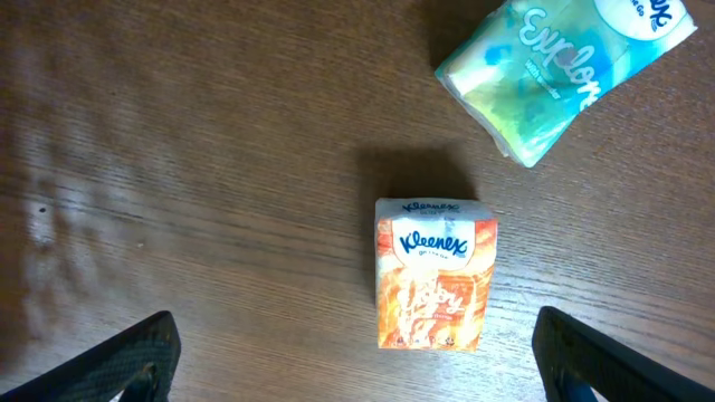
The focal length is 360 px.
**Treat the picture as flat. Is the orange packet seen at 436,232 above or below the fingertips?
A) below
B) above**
B

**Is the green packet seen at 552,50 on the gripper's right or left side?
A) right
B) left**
A

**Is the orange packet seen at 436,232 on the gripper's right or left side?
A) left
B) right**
B

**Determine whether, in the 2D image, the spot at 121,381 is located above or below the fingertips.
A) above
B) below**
B

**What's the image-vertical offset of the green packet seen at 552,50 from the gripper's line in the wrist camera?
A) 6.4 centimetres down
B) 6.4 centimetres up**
B

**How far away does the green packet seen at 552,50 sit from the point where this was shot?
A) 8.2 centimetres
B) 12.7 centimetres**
B

